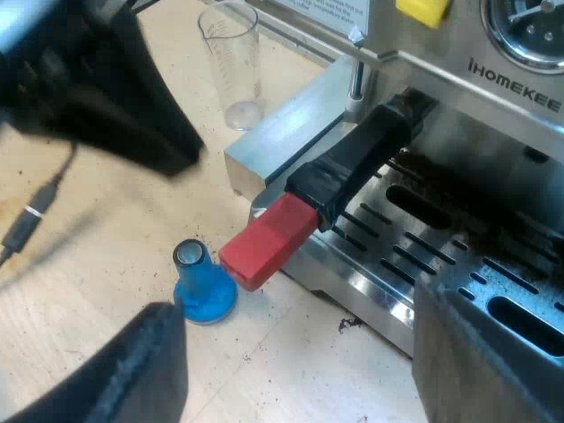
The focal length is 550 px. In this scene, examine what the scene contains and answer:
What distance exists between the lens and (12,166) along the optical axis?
548 mm

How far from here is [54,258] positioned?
1.577 feet

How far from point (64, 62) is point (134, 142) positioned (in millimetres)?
52

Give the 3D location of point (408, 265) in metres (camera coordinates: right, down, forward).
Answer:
(0.091, 0.039, 0.393)

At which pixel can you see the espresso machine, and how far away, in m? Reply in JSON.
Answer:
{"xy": [497, 96], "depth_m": 0.227}

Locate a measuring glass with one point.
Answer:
(233,64)

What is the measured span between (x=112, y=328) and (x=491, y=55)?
0.345 m

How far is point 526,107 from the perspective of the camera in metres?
0.221

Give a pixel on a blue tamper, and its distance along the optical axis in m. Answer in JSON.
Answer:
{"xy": [203, 286], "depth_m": 0.413}

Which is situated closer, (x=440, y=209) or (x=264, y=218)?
(x=264, y=218)

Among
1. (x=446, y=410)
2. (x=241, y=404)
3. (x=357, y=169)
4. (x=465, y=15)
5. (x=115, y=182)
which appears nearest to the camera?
(x=446, y=410)

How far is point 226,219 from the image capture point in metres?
0.495

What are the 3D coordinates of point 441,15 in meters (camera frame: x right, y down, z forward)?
(0.063, -0.077, 0.218)

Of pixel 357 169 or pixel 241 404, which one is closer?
pixel 357 169

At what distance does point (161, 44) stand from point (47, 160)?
0.202 m

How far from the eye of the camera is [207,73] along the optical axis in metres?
0.618

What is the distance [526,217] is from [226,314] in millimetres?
241

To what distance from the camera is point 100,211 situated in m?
0.509

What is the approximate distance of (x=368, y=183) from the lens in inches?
17.35

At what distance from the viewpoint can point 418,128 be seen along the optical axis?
0.324 meters

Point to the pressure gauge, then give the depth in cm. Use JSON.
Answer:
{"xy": [528, 29], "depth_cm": 20.3}
